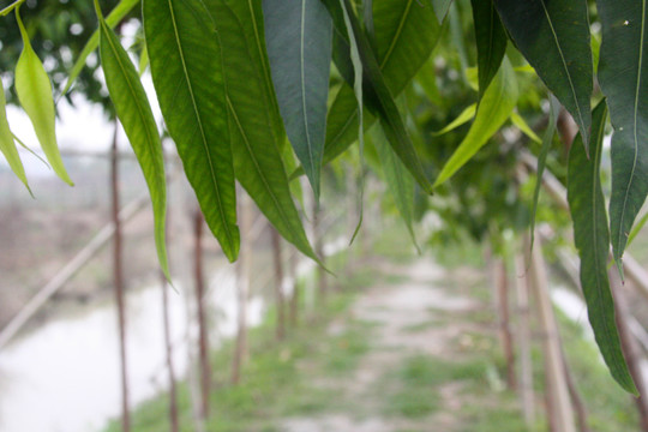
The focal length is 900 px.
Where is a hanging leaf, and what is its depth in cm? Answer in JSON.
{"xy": [594, 245], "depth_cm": 50.8}
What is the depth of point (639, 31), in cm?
42.9
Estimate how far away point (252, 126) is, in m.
0.483
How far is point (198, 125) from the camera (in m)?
0.449
